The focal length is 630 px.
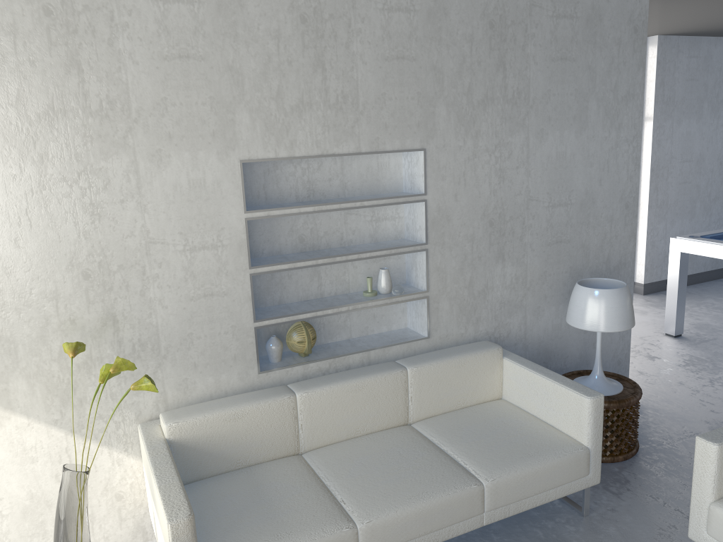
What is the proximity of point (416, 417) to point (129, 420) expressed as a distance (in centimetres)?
133

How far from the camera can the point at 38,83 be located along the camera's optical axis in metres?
2.33

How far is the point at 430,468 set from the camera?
263cm

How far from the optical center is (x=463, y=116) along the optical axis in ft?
10.3

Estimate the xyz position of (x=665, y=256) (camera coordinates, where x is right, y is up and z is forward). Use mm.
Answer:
(3111, 148, 6408)

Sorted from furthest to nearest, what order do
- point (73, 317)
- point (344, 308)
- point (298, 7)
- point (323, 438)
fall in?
point (344, 308), point (323, 438), point (298, 7), point (73, 317)

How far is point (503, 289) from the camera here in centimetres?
347

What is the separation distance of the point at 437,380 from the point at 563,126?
156 centimetres

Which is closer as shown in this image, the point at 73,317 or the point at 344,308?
the point at 73,317

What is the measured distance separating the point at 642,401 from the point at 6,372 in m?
3.57

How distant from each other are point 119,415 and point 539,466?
1.80 metres

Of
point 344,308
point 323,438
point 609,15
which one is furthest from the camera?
point 609,15

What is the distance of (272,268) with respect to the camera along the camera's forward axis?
2.86 m

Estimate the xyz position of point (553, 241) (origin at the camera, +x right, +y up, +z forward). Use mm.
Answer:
(1094, 171, 3561)

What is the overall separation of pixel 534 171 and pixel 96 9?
2.25 m

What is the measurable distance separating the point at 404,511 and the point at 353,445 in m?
0.52

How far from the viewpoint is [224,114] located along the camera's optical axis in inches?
104

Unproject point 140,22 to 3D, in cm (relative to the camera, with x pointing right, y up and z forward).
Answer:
(-86, 97, 244)

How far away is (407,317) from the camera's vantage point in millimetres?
3477

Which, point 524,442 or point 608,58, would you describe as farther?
point 608,58

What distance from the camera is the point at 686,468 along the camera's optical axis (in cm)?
322

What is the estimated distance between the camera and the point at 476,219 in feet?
10.8
